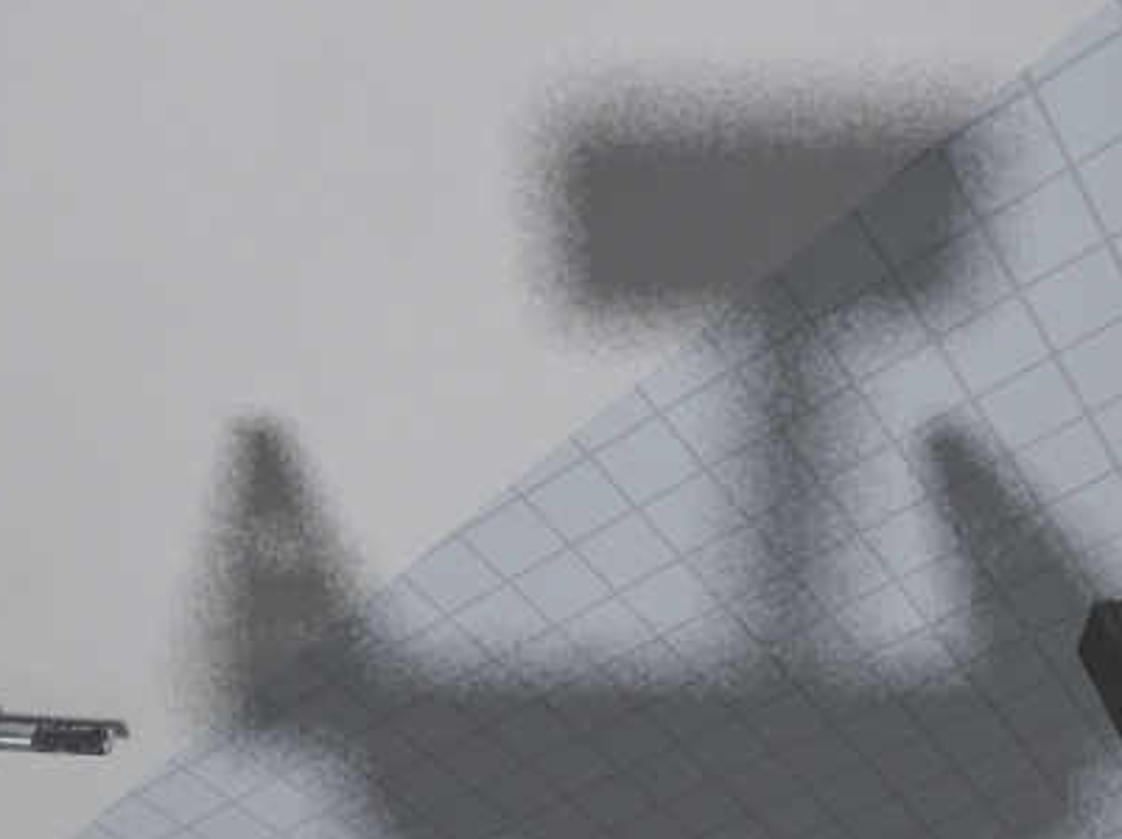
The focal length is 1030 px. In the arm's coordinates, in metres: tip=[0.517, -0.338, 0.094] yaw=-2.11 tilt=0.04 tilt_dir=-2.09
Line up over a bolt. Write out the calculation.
Bolt: at (23, 736)
Spot straight below the gripper: (510, 228)
Gap right in the image ~ -0.092 m
Gap up in the image ~ -0.098 m
Image right, in the arm's axes = (cos(yaw), sin(yaw)) = (cos(-2.11), sin(-2.11)) = (-0.513, -0.858)
Image up, in the arm's axes = (-sin(yaw), cos(yaw)) = (0.858, -0.513)
Move = gap right * image right + gap up * image up = -0.092 * (-0.513, -0.858) + (-0.098) * (0.858, -0.513) = (-0.037, 0.129) m
Goal = tip + move = (0.517, -0.338) + (-0.037, 0.129) = (0.480, -0.209) m
Length of the move = sqrt((-0.037)**2 + 0.129**2) = 0.134 m
Lined up before moving (within 0.02 m)? 0.134 >= 0.02, so no
